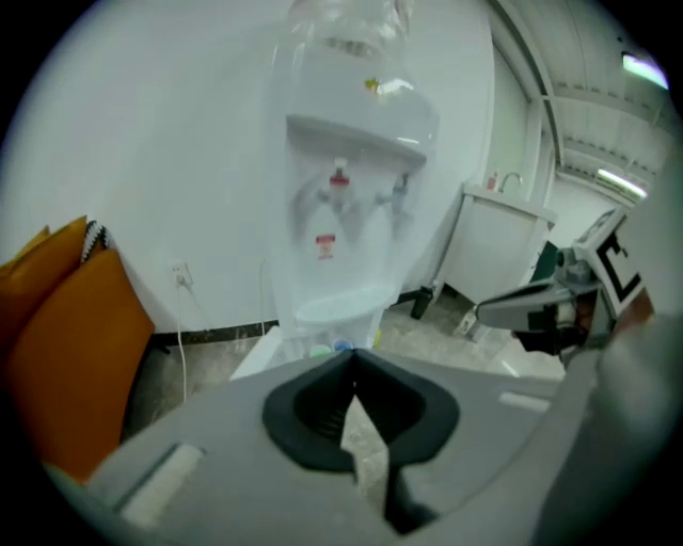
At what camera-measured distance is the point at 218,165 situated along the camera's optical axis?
0.323m

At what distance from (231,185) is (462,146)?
40.97 inches

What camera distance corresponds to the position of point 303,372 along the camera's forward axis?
7.0cm

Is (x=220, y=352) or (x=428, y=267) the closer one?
(x=220, y=352)

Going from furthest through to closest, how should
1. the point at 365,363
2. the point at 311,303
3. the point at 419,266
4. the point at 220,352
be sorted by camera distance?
the point at 419,266 → the point at 220,352 → the point at 311,303 → the point at 365,363

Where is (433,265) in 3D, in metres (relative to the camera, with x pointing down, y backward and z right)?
(-0.044, -0.984, 0.565)

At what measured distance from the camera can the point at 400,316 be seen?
3.283ft

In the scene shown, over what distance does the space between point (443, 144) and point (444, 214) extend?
1.208 ft

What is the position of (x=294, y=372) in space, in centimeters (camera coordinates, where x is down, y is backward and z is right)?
(5.1, -7.1, -2.7)

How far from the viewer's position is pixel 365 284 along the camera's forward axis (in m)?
0.379

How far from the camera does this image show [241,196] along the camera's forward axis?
399 mm

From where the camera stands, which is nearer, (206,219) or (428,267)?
(206,219)

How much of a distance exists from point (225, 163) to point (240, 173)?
0.167 feet

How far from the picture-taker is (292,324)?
0.945ft

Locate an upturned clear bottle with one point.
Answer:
[347, 27]

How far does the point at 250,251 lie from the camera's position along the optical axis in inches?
19.28

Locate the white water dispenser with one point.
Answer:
(352, 213)

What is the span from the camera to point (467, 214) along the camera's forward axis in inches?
30.88

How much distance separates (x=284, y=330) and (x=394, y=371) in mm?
264
